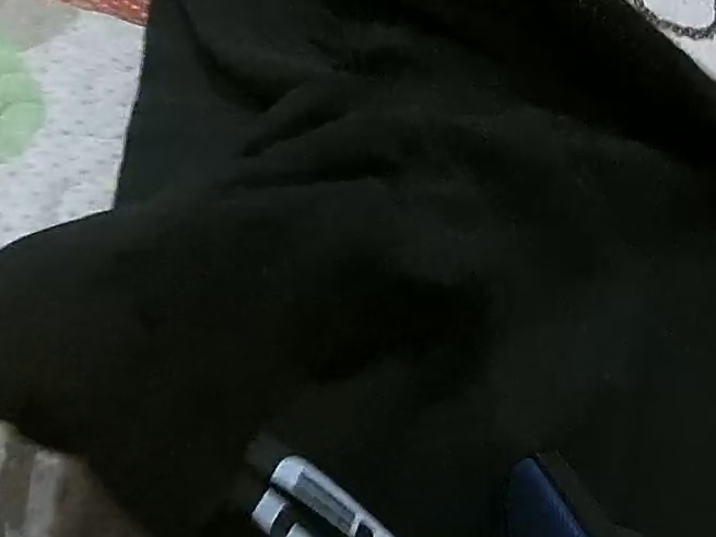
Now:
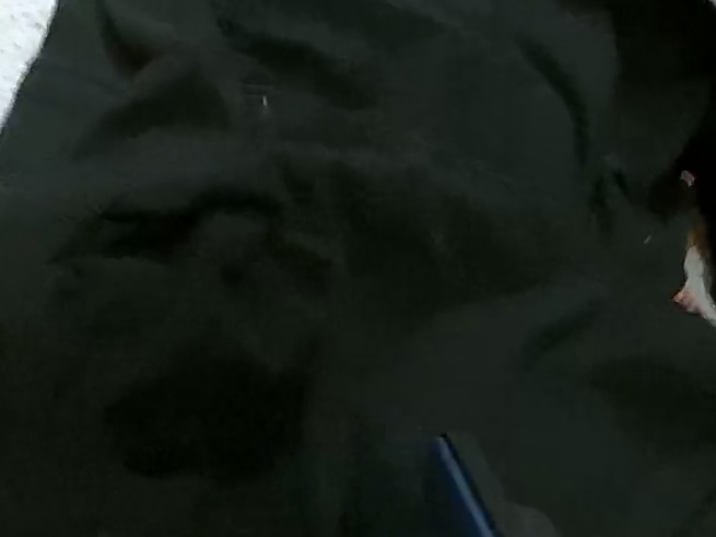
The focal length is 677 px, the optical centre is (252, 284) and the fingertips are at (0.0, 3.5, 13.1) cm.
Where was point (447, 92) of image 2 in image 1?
[549, 46]
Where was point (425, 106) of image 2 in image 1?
[529, 61]
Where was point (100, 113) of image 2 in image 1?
[216, 144]
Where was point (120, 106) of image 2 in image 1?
[241, 140]
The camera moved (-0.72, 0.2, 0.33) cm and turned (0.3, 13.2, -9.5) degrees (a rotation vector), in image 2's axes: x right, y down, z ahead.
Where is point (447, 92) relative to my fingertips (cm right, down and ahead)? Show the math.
Same point in image 1: (549, 46)
Lens distortion: too large to triangulate
Depth by eye ~ 22.3 cm
Right of the camera ~ 6.8 cm
Down from the camera ~ -6.7 cm
Offset = (right, down, depth) - fingertips = (6.8, -6.7, 22.3) - (0.0, 3.5, 13.1) = (6.8, -10.2, 9.2) cm
If I closed now, would that point be between the fingertips? no
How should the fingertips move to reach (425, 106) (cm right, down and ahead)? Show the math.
Same point in image 1: (529, 61)
Lens distortion: too large to triangulate
Depth by eye ~ 21.7 cm
Right of the camera ~ 5.8 cm
Down from the camera ~ -6.0 cm
Offset = (right, down, depth) - fingertips = (5.8, -6.0, 21.7) - (0.0, 3.5, 13.1) = (5.8, -9.5, 8.6) cm
If I closed now, would that point be between the fingertips? no
